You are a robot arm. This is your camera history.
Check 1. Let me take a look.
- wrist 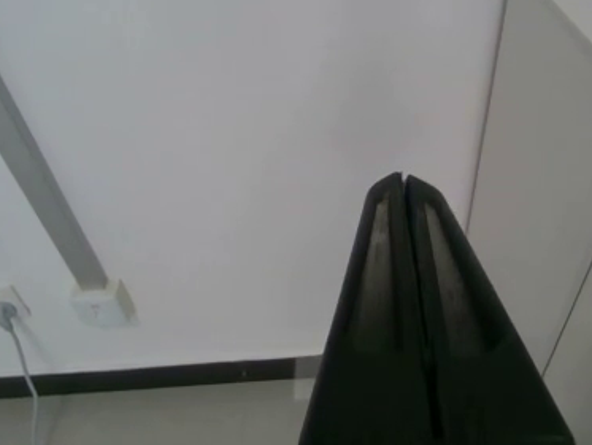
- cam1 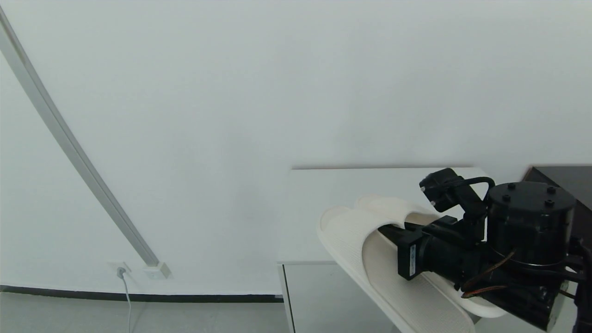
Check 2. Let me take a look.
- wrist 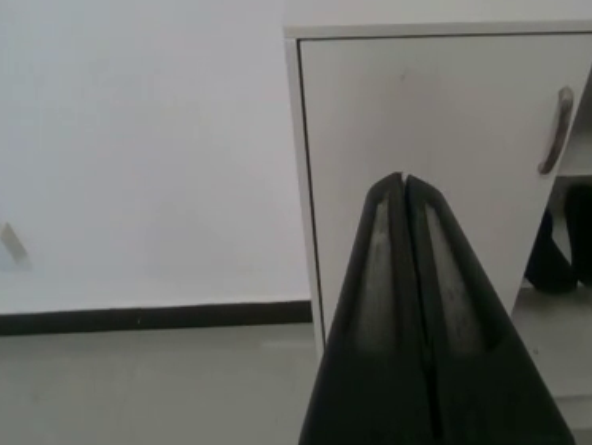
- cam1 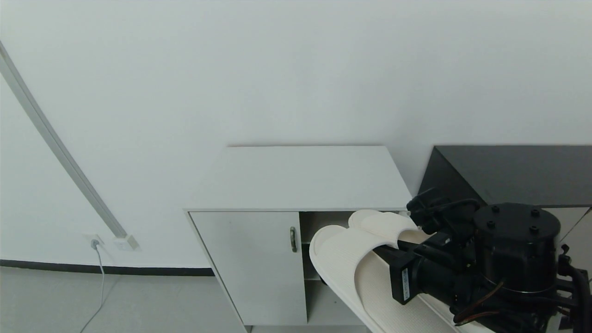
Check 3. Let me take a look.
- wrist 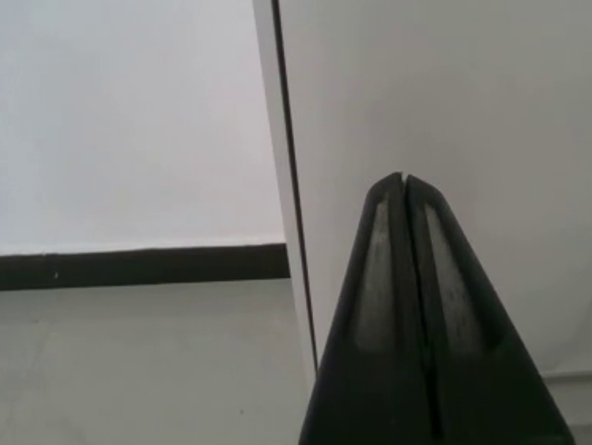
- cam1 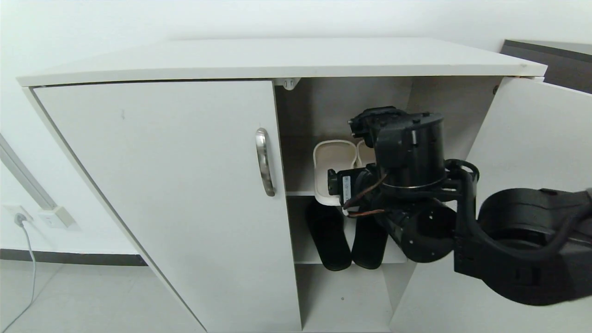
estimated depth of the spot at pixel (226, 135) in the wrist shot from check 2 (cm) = 76.1
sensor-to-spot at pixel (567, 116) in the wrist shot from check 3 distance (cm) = 27.2
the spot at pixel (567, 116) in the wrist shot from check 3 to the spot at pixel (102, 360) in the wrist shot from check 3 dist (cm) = 62.4
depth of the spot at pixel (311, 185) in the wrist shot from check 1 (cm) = 65.1
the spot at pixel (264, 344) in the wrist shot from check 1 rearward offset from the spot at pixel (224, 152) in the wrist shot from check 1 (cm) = 27.9
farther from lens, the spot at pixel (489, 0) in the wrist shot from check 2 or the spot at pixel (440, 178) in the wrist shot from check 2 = spot at pixel (440, 178) in the wrist shot from check 2
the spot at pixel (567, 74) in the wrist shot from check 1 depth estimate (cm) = 36.0
